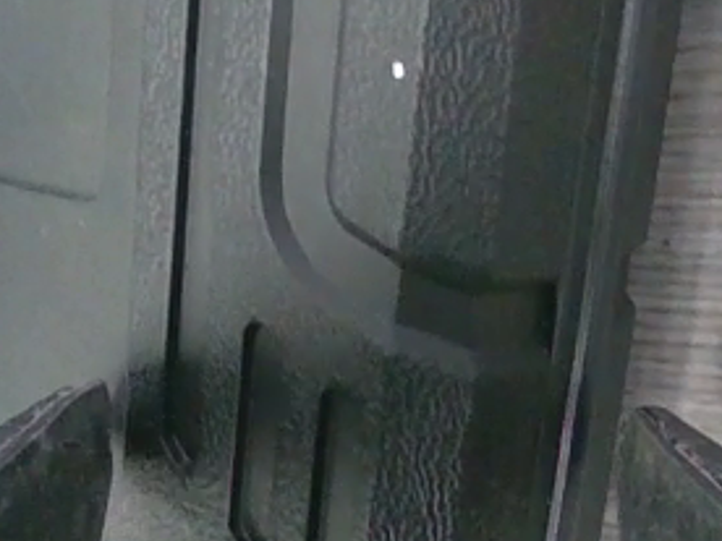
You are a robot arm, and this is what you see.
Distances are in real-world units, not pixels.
Going straight from pixel (257, 497) to pixel (652, 395) covers 7.2 cm.
Going straight from pixel (600, 181) to pixel (678, 192) covers 4.1 cm.
Going straight from pixel (171, 487) to pixel (338, 137) covers 5.4 cm.
